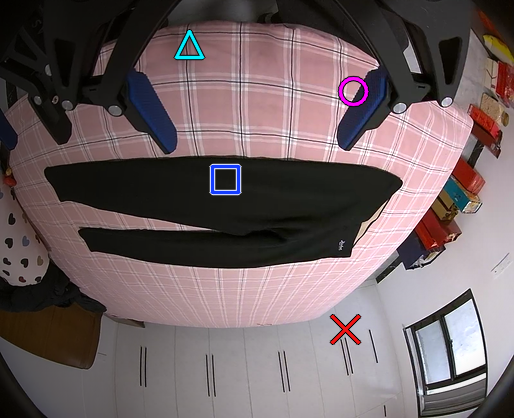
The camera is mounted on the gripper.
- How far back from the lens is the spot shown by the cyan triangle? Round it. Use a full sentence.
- The depth at the spot shown by the cyan triangle is 23 centimeters.
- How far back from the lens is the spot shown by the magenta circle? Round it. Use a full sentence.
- The spot shown by the magenta circle lies at roughly 30 centimeters from the camera.
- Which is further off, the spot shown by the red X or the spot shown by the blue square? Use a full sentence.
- In terms of distance to the camera, between the spot shown by the red X and the spot shown by the blue square the larger belongs to the spot shown by the red X.
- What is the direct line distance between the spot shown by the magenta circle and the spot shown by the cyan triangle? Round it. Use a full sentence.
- From the spot shown by the magenta circle to the spot shown by the cyan triangle it is 30 centimeters.
